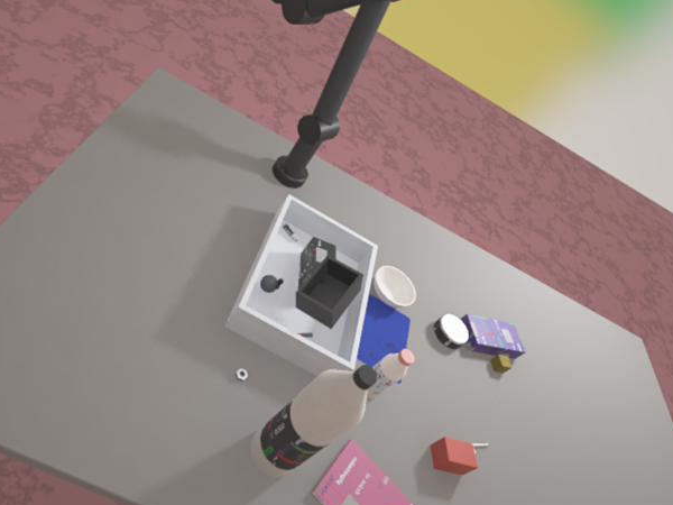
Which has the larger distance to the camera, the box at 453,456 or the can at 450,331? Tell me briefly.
The can is farther.

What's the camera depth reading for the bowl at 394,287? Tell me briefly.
Maybe 136.4 centimeters.

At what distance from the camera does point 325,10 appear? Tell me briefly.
It's 118.3 centimeters away.

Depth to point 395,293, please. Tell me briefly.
135.6 centimeters.

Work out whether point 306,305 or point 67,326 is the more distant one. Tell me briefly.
Point 306,305, by depth.

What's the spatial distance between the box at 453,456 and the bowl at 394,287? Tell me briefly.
Approximately 43.2 centimeters.

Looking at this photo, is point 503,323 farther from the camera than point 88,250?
Yes.

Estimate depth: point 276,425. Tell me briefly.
84.9 centimeters or so.

